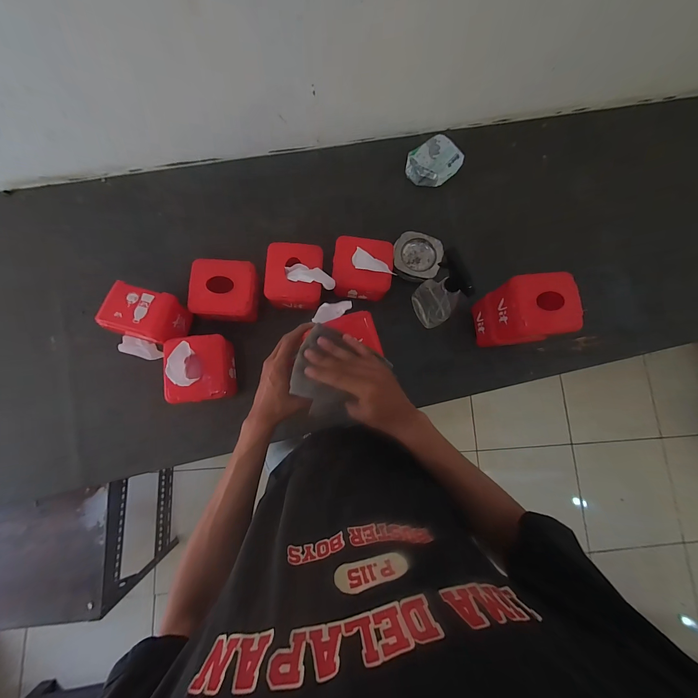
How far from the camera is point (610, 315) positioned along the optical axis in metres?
0.78

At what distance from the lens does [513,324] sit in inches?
22.26

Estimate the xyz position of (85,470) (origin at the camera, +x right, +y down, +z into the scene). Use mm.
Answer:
(-543, 250, 611)

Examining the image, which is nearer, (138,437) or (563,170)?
(138,437)

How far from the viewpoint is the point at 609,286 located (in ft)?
2.59

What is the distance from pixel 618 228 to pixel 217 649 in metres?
1.46

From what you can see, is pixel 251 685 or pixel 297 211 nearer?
pixel 251 685

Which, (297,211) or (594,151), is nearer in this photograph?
(297,211)

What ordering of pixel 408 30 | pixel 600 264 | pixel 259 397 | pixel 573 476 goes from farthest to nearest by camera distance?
pixel 573 476, pixel 600 264, pixel 408 30, pixel 259 397

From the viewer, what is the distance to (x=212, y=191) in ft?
2.38

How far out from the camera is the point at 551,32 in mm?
639

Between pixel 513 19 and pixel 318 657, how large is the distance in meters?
1.01

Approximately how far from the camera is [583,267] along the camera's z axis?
2.817ft

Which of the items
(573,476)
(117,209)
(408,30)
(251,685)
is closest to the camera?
(251,685)

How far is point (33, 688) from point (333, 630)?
188.2 cm

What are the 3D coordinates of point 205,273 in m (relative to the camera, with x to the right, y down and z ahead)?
(-0.290, -0.152, 0.598)

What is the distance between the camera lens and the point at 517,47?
0.65 metres

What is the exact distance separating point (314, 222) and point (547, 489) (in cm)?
164.9

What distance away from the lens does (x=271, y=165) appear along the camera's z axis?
73.1cm

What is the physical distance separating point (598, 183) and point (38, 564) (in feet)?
6.87

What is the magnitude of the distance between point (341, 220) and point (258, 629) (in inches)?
27.81

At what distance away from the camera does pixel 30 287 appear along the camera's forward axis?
0.65m

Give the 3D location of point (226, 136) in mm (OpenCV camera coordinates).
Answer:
(-294, -510, 711)
